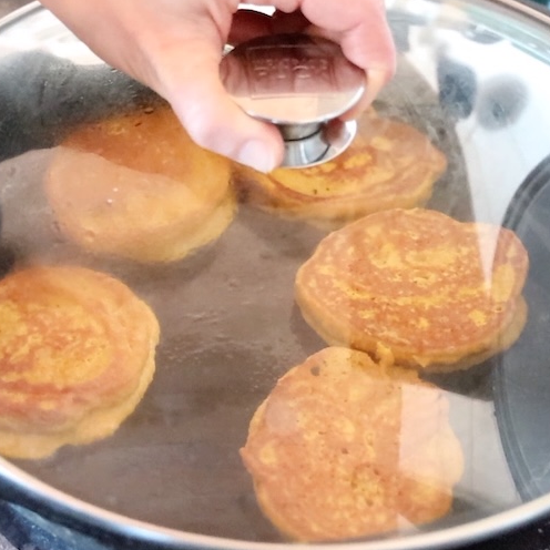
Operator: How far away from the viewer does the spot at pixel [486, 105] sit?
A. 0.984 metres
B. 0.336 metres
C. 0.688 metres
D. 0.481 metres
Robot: D
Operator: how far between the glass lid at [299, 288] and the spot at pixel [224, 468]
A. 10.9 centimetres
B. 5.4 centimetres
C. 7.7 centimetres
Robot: C
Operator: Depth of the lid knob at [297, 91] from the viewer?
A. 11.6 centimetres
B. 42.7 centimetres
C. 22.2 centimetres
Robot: B
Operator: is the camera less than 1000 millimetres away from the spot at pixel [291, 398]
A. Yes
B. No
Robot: A
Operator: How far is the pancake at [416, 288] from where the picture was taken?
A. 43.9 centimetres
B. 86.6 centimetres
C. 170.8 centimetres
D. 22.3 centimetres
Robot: A
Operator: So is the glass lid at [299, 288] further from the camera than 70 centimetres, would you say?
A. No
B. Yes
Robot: A
